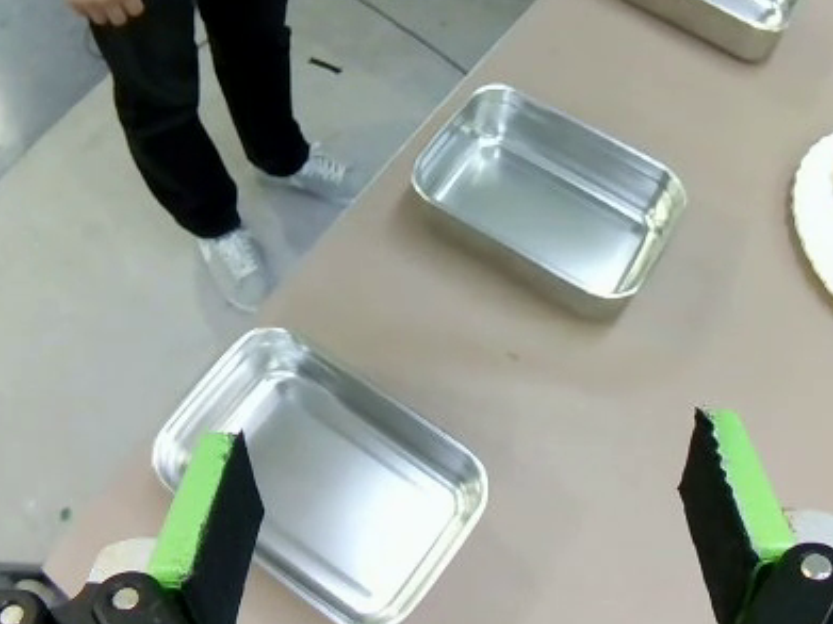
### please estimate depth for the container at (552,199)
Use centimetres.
59.7 cm.

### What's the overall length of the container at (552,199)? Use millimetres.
187 mm.

